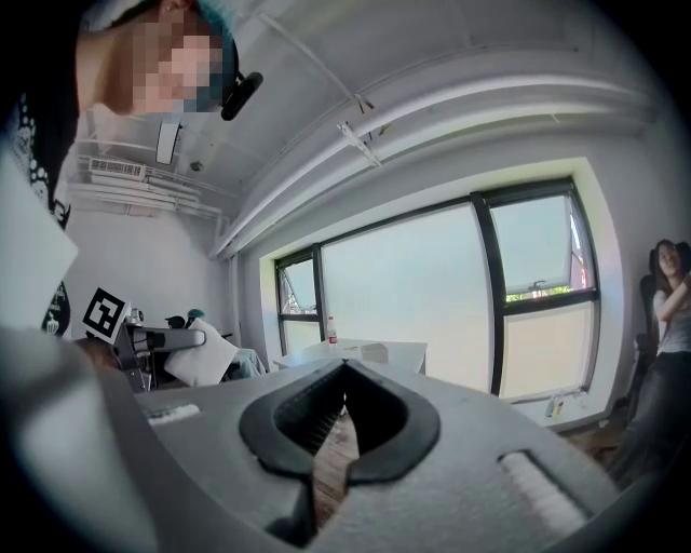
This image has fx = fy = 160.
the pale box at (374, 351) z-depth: 82.4 centimetres.
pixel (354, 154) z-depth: 91.0 centimetres.
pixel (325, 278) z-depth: 191.1 centimetres.
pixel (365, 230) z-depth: 155.4 centimetres.
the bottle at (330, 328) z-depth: 110.0 centimetres.
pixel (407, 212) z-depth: 130.5 centimetres.
